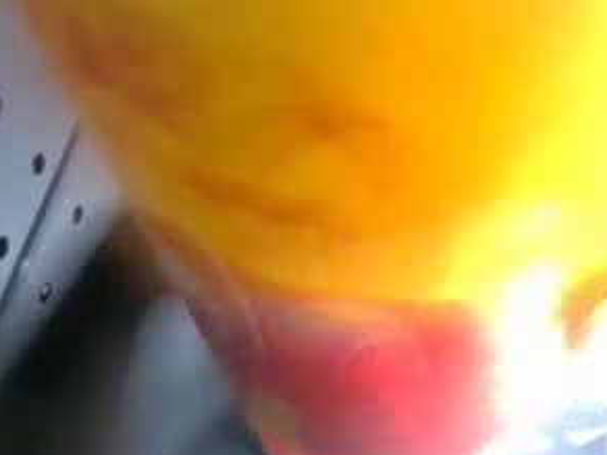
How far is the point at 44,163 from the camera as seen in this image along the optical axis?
0.20 metres

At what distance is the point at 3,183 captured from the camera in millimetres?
179

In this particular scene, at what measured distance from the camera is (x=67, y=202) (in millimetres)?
209

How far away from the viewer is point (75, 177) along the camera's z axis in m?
0.21
